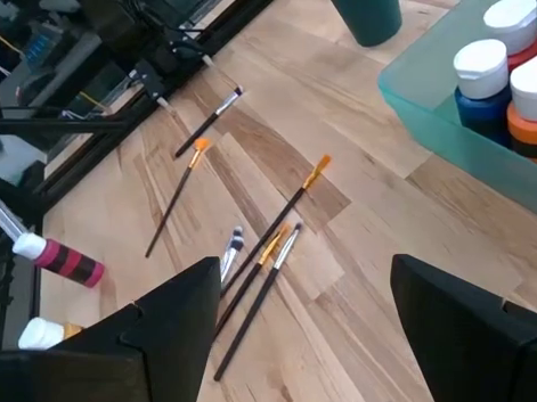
Input: Left or right: in which direction does the white cap at pixel column 481, row 58 need to move to be horizontally centred, with the camera kept still?
Output: left
Input: The paintbrush at pixel column 200, row 146 is the target. Does the white cap at pixel column 481, row 58 need to go farther from the camera or closer to it to reach it? Answer with one word.
Output: farther
Input: In this frame, does nudging the gripper right put more distance between it and the paintbrush at pixel column 200, row 146? Answer yes or no.
Output: yes
